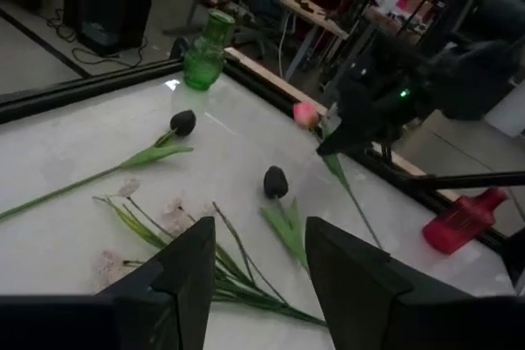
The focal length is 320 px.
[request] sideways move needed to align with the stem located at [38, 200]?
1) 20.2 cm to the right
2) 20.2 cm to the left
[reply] 2)
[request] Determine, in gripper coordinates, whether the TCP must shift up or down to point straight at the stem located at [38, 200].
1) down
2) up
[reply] 1)
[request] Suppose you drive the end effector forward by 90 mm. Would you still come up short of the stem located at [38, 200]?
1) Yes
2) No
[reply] 1)
